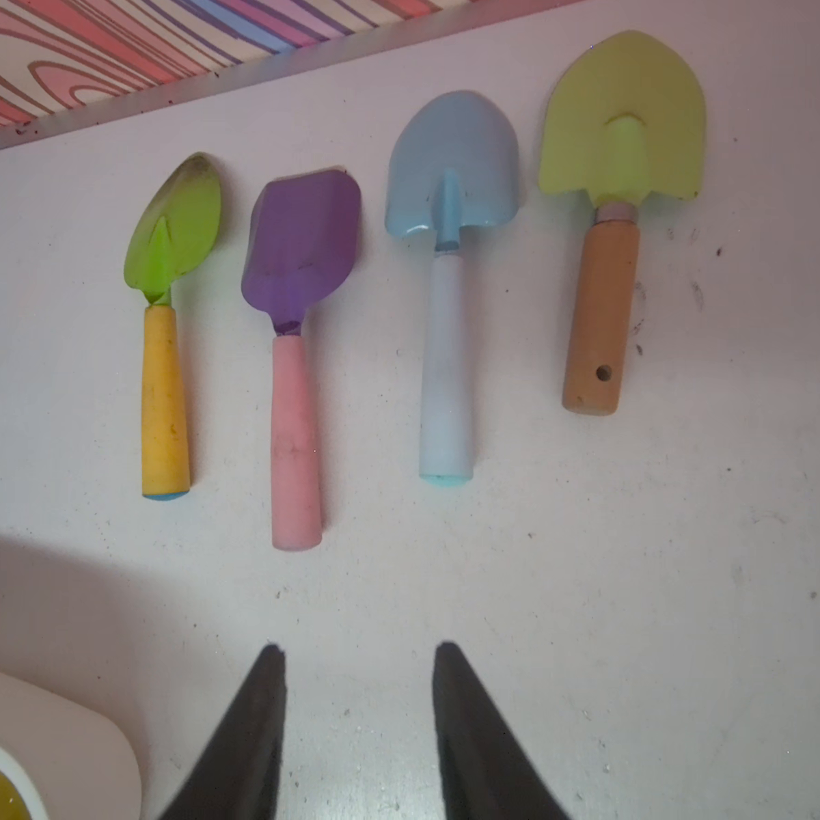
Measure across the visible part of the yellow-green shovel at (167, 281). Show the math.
True size ~ 19.7 cm
Edges: (144, 495), (180, 165)
Size in the image = sqrt((180 - 144)**2 + (495 - 165)**2) = 332 px
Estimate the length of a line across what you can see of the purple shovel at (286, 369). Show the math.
True size ~ 17.5 cm
Edges: (271, 495), (311, 173)
Size in the image = sqrt((311 - 271)**2 + (495 - 173)**2) = 324 px
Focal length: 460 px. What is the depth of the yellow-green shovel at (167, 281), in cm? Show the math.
Distance = focal length * true size / size in the image = 460 * 19.7 / 332 = 27.3 cm
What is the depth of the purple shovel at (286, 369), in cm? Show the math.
Distance = focal length * true size / size in the image = 460 * 17.5 / 324 = 24.8 cm
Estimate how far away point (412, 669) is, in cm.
22.2
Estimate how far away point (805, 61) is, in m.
0.21
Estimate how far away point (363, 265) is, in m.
0.26
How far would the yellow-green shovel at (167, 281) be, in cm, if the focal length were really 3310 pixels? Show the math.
Distance = focal length * true size / size in the image = 3310 * 19.7 / 332 = 196.4 cm
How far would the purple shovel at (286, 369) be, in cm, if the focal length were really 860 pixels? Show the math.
Distance = focal length * true size / size in the image = 860 * 17.5 / 324 = 46.5 cm
